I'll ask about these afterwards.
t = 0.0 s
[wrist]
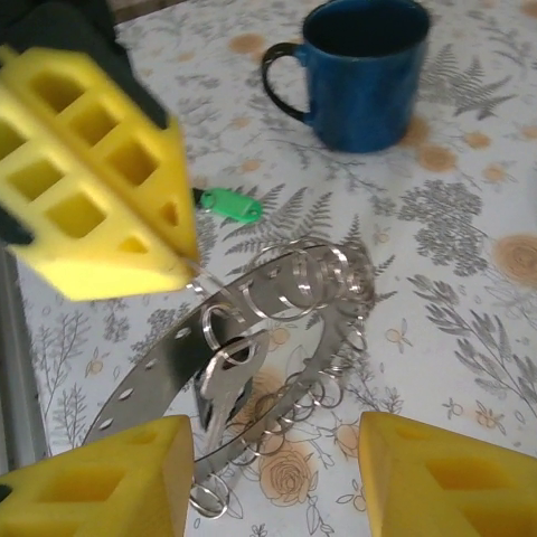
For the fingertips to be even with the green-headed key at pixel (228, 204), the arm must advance 0.25 m.
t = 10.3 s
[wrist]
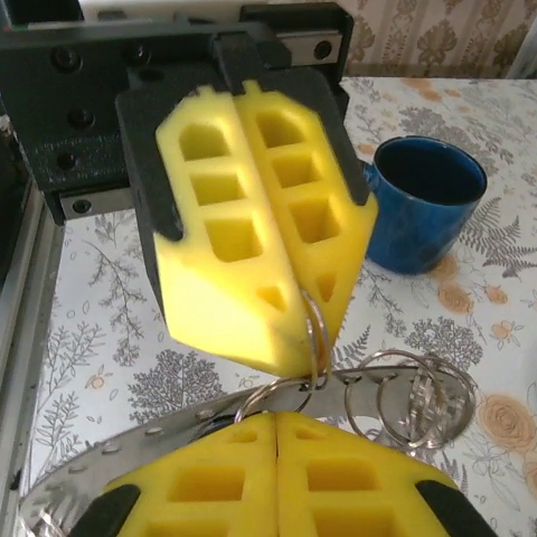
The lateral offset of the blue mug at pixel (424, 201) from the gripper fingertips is 0.11 m right.
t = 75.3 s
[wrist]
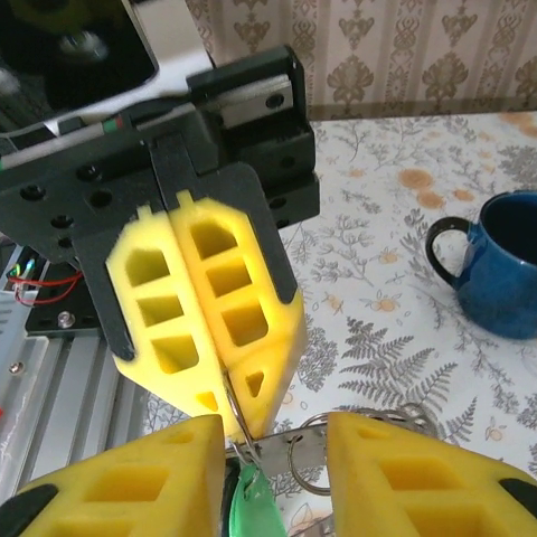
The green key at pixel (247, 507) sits 0.03 m from the gripper's fingertips.
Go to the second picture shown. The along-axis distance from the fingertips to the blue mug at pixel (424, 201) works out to 0.23 m.
